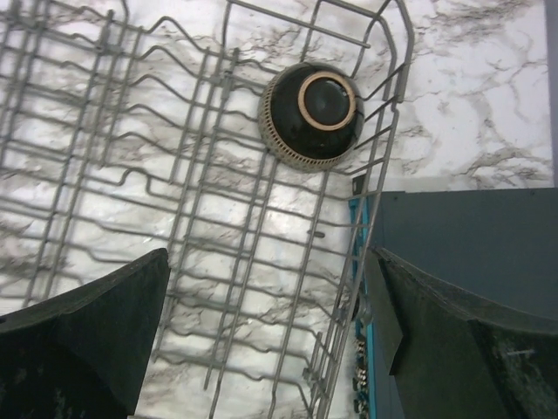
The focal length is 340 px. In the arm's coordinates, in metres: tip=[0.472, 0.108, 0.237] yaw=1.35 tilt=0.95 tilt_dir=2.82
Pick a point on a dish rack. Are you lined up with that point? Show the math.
Dish rack: at (134, 153)
Where the gripper would land if lowered vertically: (251, 246)
Gap right in the picture ≈ -0.120 m
Gap up in the picture ≈ 0.098 m
Picture right, in the arm's axes = (cos(yaw), sin(yaw)) = (cos(1.35), sin(1.35)) = (0.219, 0.976)
Picture up, in the arm's axes = (-sin(yaw), cos(yaw)) = (-0.976, 0.219)
Move = gap right · picture right + gap up · picture up = -0.120 · (0.219, 0.976) + 0.098 · (-0.976, 0.219) = (-0.122, -0.096) m
Target = tip + move = (0.472, 0.108) + (-0.122, -0.096) = (0.350, 0.012) m
Distance to move = √((-0.122)² + (-0.096)²) = 0.155 m
Lined up (within 0.02 m)? 0.155 ≥ 0.02, so no
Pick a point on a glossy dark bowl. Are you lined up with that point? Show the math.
Glossy dark bowl: at (310, 113)
Where the gripper would land if lowered vertically: (251, 246)
Gap right in the picture ≈ 0.052 m
Gap up in the picture ≈ 0.119 m
Picture right, in the arm's axes = (cos(yaw), sin(yaw)) = (cos(1.35), sin(1.35)) = (0.219, 0.976)
Picture up, in the arm's axes = (-sin(yaw), cos(yaw)) = (-0.976, 0.219)
Move = gap right · picture right + gap up · picture up = 0.052 · (0.219, 0.976) + 0.119 · (-0.976, 0.219) = (-0.105, 0.077) m
Target = tip + move = (0.472, 0.108) + (-0.105, 0.077) = (0.367, 0.185) m
Distance to move = √((-0.105)² + 0.077²) = 0.130 m
Lined up (within 0.02 m)? 0.130 ≥ 0.02, so no
